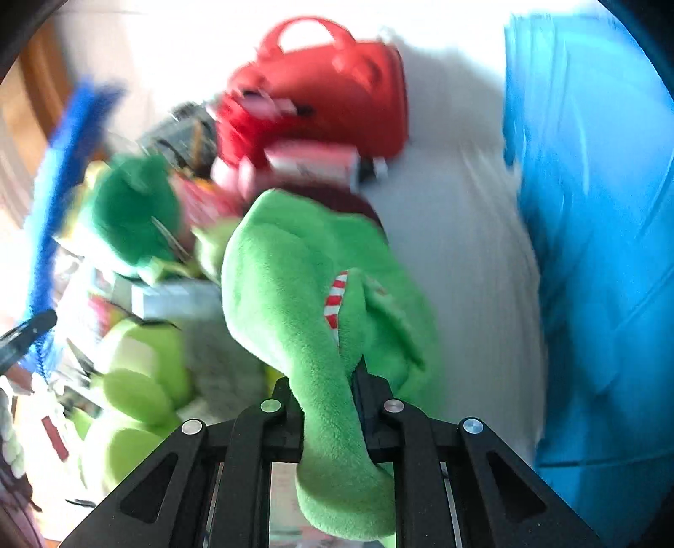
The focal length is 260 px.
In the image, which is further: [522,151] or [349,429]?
[522,151]

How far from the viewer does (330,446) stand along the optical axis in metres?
0.07

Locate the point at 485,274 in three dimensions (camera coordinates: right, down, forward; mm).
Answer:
(184, -16, 275)

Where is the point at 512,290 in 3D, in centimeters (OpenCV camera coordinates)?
(21.2, 0.4, 25.5)

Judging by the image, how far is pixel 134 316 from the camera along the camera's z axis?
0.721 feet

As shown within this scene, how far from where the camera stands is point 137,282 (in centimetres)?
21.3

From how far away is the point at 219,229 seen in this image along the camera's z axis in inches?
8.35

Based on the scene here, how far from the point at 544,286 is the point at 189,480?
32.6 cm

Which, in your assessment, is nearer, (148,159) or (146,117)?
(148,159)

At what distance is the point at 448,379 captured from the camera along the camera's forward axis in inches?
8.65

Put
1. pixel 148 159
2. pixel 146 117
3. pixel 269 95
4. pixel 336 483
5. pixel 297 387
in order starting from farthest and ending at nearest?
pixel 146 117 > pixel 269 95 > pixel 148 159 > pixel 297 387 > pixel 336 483

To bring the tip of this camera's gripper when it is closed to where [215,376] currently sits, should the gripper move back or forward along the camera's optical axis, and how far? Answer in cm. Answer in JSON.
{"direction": "forward", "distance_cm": 6.5}

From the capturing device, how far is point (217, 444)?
0.207 ft

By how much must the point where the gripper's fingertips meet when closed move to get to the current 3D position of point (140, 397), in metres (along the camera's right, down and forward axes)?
(-0.137, 0.041, 0.004)

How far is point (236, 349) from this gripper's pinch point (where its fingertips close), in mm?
119

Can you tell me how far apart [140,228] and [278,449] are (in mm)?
221

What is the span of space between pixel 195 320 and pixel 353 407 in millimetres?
188

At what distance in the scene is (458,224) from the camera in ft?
1.07

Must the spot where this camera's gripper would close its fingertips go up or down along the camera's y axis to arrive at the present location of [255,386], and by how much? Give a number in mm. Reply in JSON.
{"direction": "down", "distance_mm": 46}

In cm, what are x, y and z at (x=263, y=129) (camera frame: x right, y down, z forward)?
(-8.8, -20.0, 27.9)

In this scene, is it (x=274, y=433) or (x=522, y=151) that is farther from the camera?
(x=522, y=151)

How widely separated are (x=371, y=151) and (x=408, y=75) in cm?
21.1

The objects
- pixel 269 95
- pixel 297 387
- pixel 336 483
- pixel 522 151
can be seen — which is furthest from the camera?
pixel 269 95

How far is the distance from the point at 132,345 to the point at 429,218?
384mm

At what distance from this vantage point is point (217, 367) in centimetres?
19.8

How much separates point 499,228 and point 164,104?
777 mm

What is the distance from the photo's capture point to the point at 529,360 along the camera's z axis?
207 millimetres
